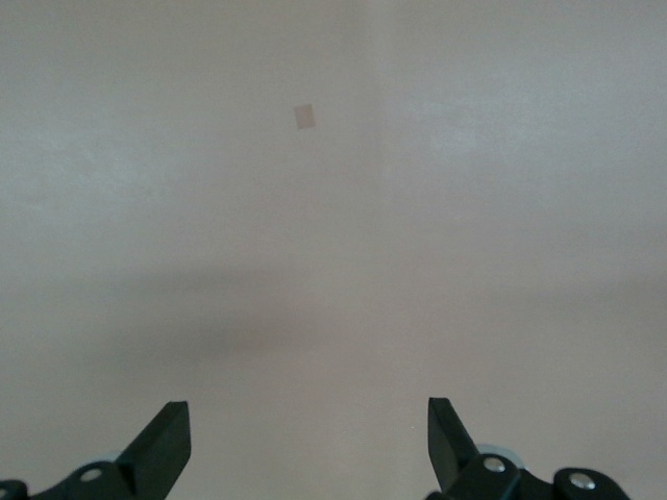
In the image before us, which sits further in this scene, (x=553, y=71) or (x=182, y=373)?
(x=182, y=373)

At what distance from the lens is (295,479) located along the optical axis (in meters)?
0.613

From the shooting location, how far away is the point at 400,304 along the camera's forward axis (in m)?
0.571

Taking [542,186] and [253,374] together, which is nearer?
[542,186]

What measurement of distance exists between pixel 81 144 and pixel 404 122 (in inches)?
16.86

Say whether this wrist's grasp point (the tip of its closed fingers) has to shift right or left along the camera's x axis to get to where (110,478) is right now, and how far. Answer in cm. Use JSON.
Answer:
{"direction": "left", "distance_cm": 4.7}

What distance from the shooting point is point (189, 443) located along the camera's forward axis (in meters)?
0.152

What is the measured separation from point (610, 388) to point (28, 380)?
33.45 inches

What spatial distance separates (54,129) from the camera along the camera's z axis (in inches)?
20.76

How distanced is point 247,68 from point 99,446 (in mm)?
588

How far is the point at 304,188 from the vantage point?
1.788 ft

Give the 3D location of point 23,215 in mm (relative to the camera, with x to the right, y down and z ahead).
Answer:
(-428, -54, 546)

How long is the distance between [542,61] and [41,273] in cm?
73.0

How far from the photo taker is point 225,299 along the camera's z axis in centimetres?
56.9

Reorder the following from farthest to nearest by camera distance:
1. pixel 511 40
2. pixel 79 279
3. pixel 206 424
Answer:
pixel 206 424 > pixel 79 279 > pixel 511 40

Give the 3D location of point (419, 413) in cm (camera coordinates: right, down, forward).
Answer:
(12.2, 23.4, 59.5)

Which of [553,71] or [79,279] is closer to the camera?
[553,71]

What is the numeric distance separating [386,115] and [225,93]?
0.692 feet

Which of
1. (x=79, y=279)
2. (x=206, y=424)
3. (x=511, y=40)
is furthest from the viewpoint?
(x=206, y=424)

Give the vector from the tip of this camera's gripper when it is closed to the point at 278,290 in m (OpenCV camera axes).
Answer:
(-0.071, -0.012, 0.404)

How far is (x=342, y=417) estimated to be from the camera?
0.597 m

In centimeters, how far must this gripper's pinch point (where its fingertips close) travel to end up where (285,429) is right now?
48.3

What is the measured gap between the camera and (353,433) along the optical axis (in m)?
0.601

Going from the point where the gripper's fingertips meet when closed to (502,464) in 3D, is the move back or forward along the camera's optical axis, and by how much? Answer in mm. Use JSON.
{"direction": "back", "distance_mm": 62}

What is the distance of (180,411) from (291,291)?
42.4 centimetres

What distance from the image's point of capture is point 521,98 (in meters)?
0.519

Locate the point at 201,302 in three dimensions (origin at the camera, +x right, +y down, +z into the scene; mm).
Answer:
(-191, 68, 569)
